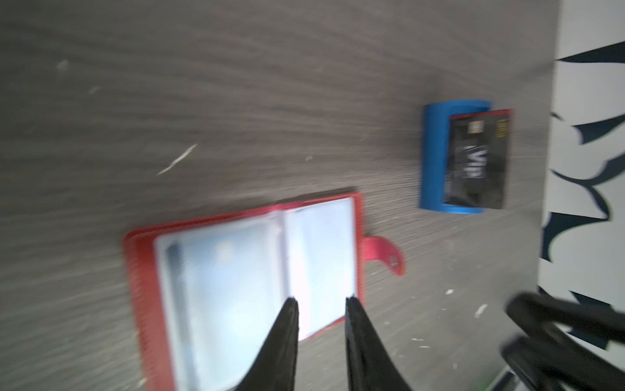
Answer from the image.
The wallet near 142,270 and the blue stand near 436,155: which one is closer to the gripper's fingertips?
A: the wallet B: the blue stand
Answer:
A
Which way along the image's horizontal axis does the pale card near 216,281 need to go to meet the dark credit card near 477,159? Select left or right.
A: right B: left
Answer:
A
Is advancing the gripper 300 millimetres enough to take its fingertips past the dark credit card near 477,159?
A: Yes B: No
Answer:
A
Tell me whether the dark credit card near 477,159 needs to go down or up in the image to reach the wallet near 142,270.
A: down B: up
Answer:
A
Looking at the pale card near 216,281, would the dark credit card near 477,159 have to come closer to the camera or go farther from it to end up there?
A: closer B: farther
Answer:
A
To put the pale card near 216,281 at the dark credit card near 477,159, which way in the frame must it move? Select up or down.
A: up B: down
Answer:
A
